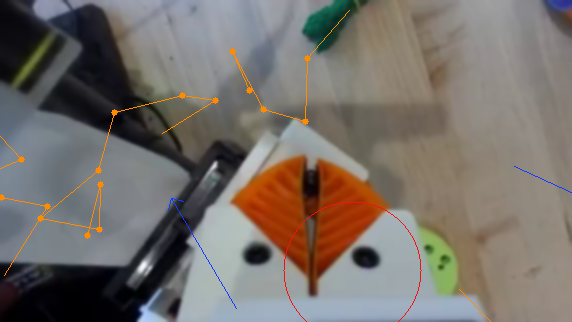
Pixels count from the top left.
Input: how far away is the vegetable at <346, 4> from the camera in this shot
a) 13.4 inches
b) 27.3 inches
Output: a
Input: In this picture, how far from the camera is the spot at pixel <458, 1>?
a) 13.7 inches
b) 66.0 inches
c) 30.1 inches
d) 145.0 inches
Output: a
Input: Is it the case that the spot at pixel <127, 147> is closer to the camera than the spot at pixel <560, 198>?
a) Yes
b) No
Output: a
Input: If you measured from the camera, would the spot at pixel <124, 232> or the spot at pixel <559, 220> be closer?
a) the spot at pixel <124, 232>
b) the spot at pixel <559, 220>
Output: a
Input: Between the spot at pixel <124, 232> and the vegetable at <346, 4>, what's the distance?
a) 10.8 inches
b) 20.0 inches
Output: a
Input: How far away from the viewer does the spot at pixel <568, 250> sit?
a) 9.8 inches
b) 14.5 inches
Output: b
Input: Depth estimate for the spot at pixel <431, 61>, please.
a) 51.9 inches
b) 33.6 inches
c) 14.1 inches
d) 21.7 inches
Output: c
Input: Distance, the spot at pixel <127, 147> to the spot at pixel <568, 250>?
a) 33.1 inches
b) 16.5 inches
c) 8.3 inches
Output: b
